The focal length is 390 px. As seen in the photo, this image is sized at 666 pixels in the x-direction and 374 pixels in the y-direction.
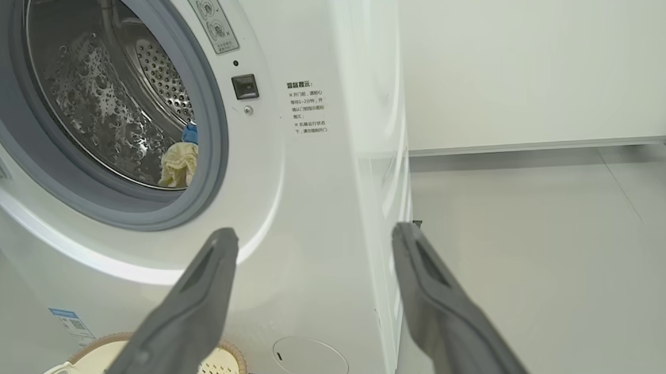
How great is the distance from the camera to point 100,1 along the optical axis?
59.9cm

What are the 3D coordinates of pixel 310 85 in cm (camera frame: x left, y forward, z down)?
(1.9, 31.1, -8.0)

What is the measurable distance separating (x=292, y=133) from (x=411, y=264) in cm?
25.9

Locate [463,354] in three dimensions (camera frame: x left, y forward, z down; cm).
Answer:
(-2.3, 7.0, 3.0)

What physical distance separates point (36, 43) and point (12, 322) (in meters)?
0.69

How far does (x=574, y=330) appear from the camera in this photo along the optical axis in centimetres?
59.8

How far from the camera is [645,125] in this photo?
2.915ft

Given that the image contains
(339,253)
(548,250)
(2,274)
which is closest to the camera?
(339,253)

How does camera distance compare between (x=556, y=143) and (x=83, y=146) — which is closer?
(x=83, y=146)

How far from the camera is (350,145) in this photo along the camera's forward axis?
0.33m

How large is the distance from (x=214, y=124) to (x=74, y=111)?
29.9 centimetres

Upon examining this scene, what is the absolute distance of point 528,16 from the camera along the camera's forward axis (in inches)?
31.99

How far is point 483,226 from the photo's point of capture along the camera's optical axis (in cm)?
84.0

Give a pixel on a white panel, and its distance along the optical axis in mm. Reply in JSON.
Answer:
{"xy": [556, 21], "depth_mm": 810}

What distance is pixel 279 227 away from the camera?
1.319ft

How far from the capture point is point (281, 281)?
1.470ft

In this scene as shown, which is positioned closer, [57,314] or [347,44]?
[347,44]

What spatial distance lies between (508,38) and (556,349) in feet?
2.01
